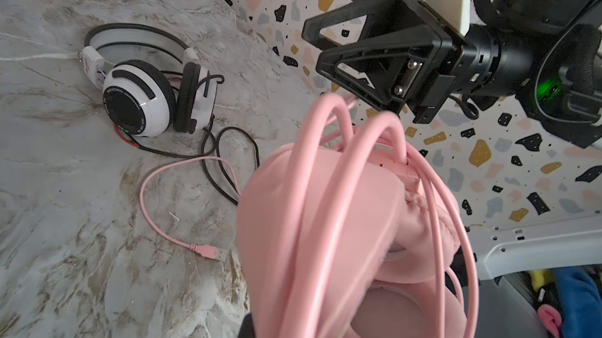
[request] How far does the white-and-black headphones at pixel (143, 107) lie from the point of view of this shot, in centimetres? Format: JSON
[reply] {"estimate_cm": 38.3}
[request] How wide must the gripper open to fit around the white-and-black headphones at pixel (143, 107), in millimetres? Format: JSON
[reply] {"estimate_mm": 193}
